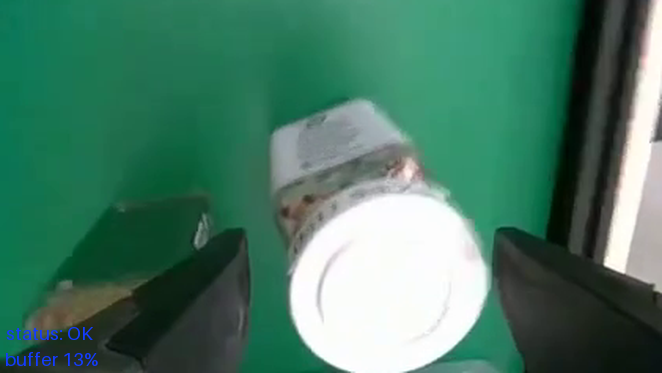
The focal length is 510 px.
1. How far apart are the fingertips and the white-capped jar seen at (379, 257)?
4 millimeters
